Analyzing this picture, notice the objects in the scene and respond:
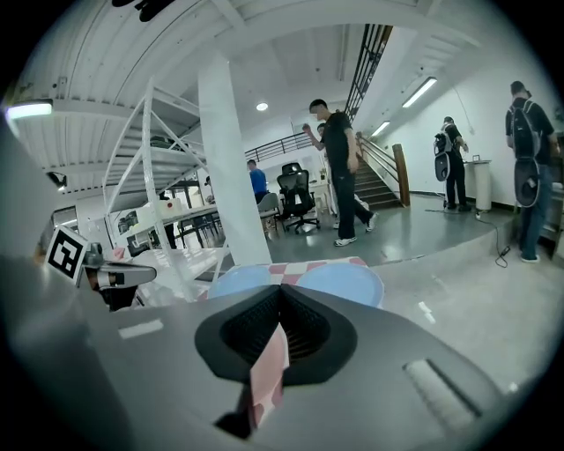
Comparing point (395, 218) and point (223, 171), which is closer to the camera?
point (223, 171)

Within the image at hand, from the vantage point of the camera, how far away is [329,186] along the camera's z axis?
290.5 cm

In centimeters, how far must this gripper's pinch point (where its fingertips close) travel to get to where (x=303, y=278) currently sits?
34.9

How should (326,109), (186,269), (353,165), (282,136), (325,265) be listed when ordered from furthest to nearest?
(282,136)
(326,109)
(353,165)
(186,269)
(325,265)

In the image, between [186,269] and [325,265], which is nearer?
[325,265]

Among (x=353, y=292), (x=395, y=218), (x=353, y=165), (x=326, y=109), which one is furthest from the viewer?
(x=395, y=218)

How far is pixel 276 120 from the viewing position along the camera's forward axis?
5.875 meters

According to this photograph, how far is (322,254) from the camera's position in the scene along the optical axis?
4.702 ft

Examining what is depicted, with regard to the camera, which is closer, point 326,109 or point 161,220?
point 161,220

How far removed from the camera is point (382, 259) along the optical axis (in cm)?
101.5

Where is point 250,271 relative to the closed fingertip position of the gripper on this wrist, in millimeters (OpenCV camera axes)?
(-133, 180, 454)

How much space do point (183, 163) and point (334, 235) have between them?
6.379 ft

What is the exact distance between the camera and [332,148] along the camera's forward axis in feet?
4.191

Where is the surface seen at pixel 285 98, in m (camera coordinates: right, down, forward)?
(0.169, -5.397, 4.698)

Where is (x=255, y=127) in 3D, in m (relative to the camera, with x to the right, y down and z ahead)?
(-1.430, -4.880, 6.150)

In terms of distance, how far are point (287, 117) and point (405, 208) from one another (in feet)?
21.494

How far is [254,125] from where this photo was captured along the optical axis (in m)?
6.093

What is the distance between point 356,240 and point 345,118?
1414mm

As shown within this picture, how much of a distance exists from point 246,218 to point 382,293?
0.943 metres

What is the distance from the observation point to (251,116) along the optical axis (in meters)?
5.487

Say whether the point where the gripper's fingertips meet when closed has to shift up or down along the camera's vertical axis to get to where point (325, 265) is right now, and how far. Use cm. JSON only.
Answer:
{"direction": "down", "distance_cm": 11.3}

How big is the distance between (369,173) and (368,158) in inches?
37.25

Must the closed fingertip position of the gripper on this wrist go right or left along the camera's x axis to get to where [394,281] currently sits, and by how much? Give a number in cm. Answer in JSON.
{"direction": "right", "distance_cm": 79.7}

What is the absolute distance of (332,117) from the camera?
120.3 cm

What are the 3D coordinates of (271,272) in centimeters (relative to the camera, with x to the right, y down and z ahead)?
(-4.5, 23.2, 55.3)

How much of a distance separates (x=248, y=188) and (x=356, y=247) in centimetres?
128.2

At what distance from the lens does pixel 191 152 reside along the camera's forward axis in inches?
31.48
